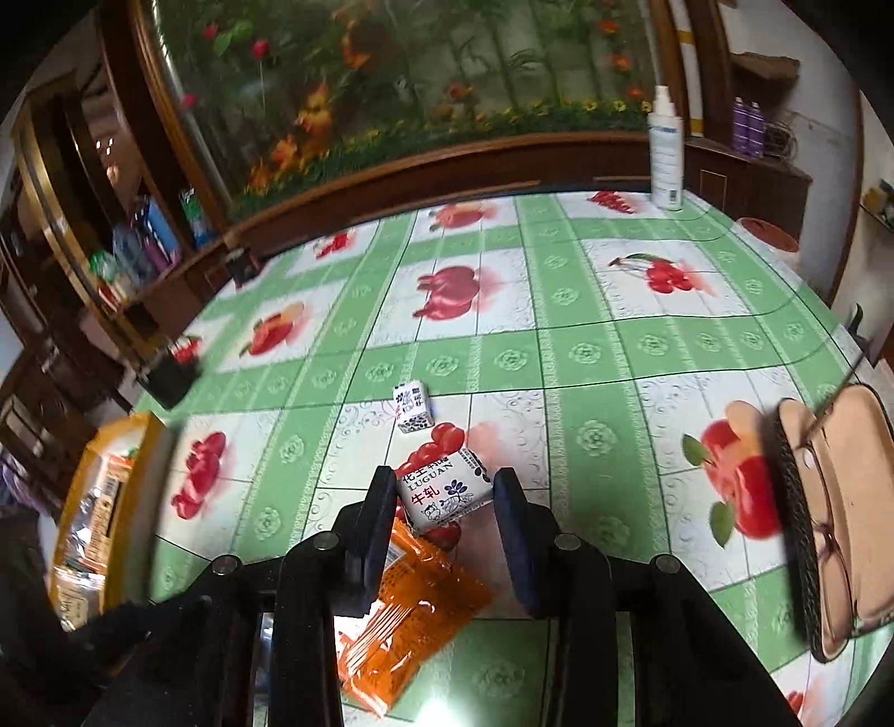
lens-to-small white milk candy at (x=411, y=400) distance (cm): 21
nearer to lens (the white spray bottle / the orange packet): orange packet
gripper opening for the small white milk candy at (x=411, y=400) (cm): 2
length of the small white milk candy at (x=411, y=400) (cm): 3
